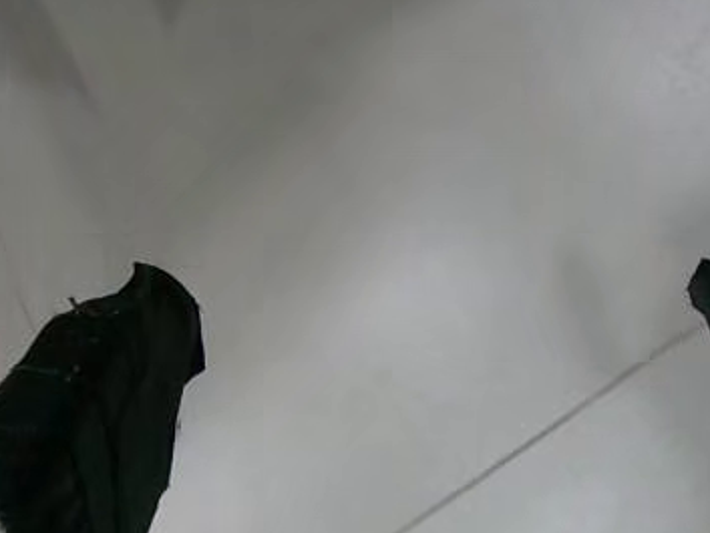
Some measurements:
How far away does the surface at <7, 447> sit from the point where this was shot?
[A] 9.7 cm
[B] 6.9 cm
[B]
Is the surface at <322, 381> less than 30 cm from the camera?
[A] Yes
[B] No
[B]
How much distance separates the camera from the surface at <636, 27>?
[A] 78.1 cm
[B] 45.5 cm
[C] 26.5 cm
[B]
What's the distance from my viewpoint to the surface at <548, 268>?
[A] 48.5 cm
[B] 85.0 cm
[A]
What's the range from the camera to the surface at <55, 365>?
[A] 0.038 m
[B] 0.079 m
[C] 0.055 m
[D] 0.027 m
[B]
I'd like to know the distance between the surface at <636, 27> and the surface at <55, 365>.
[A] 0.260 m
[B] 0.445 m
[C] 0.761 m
[B]
